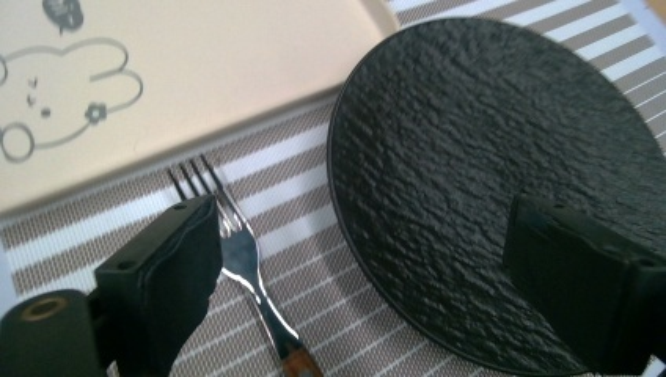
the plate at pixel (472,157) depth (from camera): 8 inches.
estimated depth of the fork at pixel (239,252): 7 inches.
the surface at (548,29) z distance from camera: 10 inches.
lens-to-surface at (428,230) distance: 7 inches.
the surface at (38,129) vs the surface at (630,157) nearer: The surface at (38,129).
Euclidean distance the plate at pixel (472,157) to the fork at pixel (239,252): 6 inches.
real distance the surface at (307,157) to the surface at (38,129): 5 inches.
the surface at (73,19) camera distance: 8 inches.
